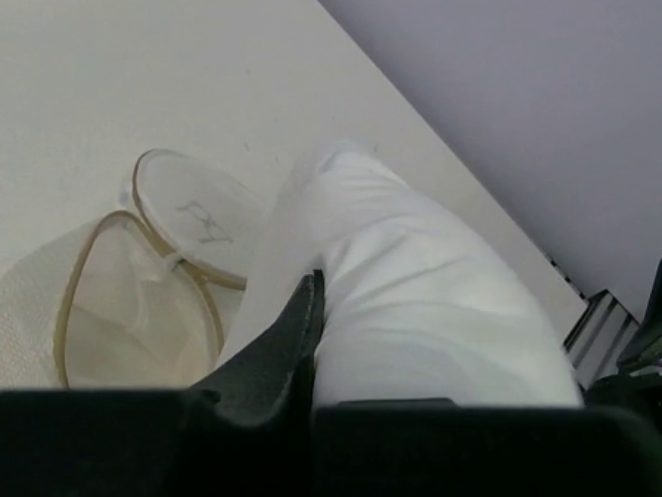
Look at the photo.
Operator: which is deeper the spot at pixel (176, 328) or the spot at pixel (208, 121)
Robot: The spot at pixel (208, 121)
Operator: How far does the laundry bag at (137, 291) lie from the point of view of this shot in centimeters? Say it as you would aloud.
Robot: Forty-five centimetres
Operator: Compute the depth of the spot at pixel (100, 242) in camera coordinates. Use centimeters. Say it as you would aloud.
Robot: Forty-four centimetres
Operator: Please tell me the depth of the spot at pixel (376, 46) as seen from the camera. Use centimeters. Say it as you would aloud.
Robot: Eighty-seven centimetres
